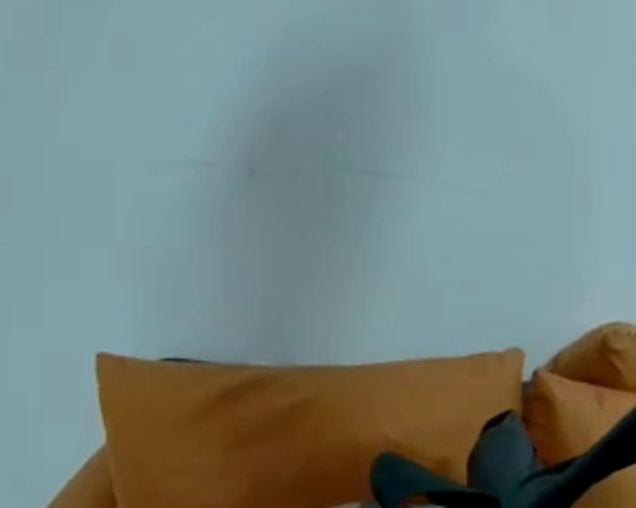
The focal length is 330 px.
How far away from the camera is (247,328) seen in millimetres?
504

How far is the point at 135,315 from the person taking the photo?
51.3cm

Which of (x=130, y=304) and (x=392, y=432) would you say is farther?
(x=130, y=304)

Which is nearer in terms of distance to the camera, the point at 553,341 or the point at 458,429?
the point at 458,429

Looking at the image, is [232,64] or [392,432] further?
[232,64]

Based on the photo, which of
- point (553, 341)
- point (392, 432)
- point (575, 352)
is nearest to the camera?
point (392, 432)

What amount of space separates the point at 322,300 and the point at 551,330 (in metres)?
0.394

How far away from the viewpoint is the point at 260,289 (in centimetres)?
49.9

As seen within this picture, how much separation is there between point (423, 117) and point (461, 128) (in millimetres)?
57

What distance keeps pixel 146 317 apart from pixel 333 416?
35.1 centimetres

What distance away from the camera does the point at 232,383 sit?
36.0 centimetres

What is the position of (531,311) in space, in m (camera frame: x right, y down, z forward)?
(0.349, 0.080, 0.470)

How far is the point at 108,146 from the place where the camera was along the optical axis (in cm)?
49.4

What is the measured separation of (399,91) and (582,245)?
381mm

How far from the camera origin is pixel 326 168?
481mm

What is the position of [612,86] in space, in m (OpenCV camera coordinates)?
(0.470, -0.326, 0.430)

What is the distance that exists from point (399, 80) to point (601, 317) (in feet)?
1.728

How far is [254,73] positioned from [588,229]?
0.569m

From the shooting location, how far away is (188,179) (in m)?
0.493

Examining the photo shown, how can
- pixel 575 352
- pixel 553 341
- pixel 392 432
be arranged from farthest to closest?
1. pixel 553 341
2. pixel 575 352
3. pixel 392 432

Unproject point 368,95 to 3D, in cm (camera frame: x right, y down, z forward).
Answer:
(6.3, -22.6, 46.9)

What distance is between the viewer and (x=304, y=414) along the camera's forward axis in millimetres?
327

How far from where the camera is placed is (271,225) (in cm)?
49.1
